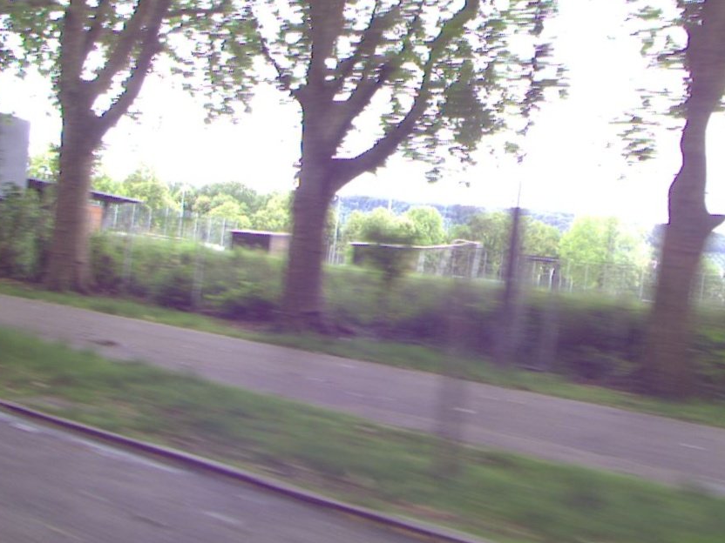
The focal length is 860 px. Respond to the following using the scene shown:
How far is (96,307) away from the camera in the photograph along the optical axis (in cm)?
1871

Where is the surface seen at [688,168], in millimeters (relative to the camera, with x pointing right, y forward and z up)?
(4942, 12793, 1503)

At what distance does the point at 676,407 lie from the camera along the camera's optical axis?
11918 mm

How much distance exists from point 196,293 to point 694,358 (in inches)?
456

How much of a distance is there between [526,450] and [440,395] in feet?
9.94

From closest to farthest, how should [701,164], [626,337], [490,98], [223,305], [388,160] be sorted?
[490,98] < [701,164] < [626,337] < [388,160] < [223,305]

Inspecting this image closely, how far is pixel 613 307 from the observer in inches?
663

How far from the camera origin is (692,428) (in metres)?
10.7

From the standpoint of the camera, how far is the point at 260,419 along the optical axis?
8.65m

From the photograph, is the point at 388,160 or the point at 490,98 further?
the point at 388,160

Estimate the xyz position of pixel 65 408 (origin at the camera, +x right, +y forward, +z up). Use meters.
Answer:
(-2.74, 8.11, -1.23)

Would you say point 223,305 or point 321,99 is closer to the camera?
point 321,99

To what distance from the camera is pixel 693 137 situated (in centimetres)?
1277

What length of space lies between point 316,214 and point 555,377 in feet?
18.2

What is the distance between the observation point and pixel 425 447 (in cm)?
827

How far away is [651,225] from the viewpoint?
33.4 m

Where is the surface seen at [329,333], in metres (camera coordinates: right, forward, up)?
(-0.63, 17.17, -1.20)

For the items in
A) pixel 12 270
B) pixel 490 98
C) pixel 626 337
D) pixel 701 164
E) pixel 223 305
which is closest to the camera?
pixel 490 98

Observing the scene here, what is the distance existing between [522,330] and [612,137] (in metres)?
7.09

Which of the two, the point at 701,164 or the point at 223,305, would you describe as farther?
the point at 223,305

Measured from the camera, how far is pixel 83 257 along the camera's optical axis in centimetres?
2119

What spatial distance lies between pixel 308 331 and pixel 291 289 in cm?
86

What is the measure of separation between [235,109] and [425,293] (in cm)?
1287
